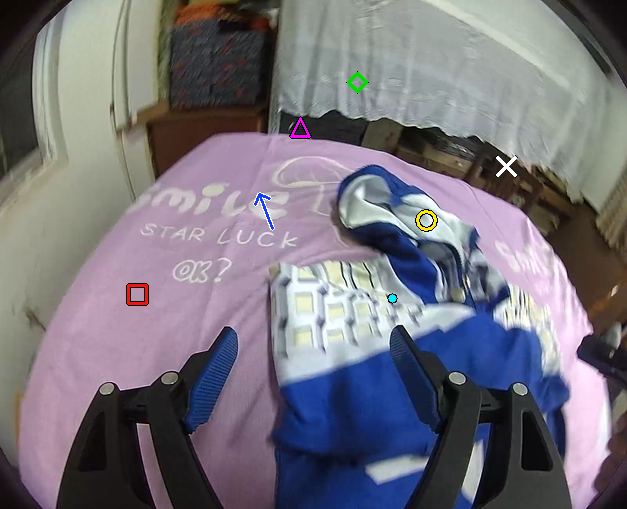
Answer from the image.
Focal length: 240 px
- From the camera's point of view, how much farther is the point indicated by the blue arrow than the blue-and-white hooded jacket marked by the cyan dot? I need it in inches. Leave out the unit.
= 4
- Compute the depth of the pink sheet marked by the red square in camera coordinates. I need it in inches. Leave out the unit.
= 7
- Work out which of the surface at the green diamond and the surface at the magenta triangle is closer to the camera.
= surface at the green diamond
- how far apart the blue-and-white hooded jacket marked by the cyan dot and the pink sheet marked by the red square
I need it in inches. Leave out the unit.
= 10
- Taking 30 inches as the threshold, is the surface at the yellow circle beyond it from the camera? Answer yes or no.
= no
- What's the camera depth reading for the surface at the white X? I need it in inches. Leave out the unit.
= 26
